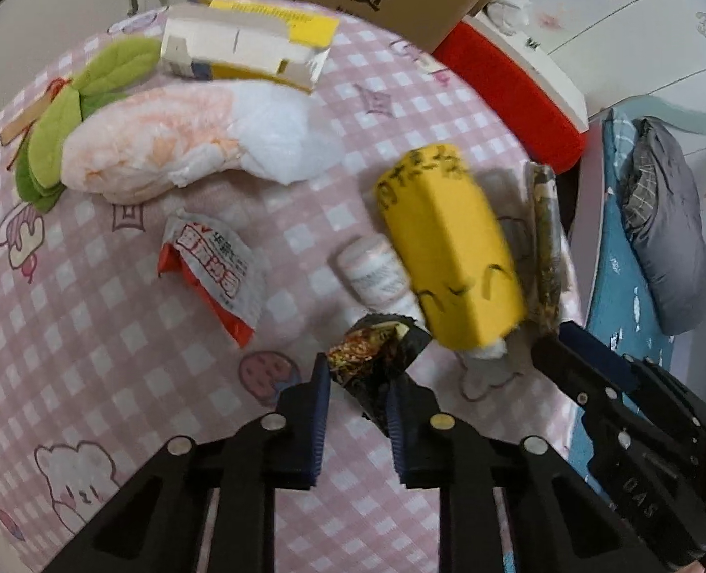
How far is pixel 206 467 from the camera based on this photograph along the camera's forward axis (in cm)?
6.3

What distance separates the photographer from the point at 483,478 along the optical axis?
5.5 cm

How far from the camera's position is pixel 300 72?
0.130 m

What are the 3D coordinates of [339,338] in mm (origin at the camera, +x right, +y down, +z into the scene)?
(-7, 26, 151)

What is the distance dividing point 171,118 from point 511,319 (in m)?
0.168

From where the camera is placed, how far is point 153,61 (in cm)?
11.3

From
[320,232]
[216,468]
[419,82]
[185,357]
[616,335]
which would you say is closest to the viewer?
[216,468]

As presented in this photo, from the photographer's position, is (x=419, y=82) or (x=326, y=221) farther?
(x=419, y=82)

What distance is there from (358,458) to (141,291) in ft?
0.458

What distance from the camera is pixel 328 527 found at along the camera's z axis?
5.43 inches

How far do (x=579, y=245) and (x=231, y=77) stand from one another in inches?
43.60

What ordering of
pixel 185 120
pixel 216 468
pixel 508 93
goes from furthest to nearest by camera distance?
pixel 508 93
pixel 185 120
pixel 216 468

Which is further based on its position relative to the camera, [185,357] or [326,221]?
[326,221]

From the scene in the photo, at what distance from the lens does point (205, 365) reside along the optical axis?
0.426 feet

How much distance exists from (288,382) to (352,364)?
4.4 centimetres

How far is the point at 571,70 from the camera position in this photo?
2.904 ft

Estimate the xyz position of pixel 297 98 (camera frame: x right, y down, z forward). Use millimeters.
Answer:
(-26, -87, 123)

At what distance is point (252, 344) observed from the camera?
0.453 ft

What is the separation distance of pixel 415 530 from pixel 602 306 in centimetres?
88.3

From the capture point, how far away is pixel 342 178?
160 mm

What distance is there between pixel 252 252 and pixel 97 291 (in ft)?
0.278

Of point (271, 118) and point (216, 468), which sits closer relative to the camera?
point (216, 468)

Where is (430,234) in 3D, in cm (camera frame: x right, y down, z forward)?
(3.3, -2.3, 12.9)
